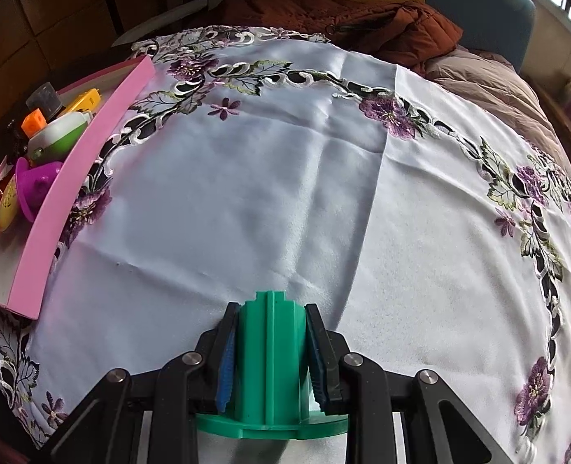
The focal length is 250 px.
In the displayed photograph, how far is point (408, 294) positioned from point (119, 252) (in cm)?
17.9

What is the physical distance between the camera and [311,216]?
6.06 inches

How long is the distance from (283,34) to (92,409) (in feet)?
1.439

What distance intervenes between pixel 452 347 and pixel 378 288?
0.216 feet

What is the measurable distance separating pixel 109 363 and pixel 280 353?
10.2 cm

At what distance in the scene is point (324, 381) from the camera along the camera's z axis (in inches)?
2.73

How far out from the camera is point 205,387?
0.211 feet

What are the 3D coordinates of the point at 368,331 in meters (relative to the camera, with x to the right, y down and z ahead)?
(0.045, 0.053, 0.124)

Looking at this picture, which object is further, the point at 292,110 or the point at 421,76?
the point at 421,76

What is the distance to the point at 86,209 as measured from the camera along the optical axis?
0.152m

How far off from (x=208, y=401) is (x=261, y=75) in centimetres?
27.2

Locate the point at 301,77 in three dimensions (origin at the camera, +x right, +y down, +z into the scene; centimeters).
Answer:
(1.9, -16.0, 22.7)

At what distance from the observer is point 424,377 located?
0.064 meters

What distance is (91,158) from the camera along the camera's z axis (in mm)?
163

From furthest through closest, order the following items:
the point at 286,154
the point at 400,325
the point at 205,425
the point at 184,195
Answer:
the point at 286,154 > the point at 184,195 > the point at 400,325 > the point at 205,425

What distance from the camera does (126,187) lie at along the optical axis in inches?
6.21

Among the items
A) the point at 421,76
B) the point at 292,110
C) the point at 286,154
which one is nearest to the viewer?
the point at 286,154

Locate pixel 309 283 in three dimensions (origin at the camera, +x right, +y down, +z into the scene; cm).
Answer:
(1.3, 2.8, 13.5)

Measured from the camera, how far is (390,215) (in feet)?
0.521

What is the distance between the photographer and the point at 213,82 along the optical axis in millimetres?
227

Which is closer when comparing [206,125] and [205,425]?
[205,425]

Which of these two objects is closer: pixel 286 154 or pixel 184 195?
pixel 184 195

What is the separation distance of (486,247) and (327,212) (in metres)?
0.134
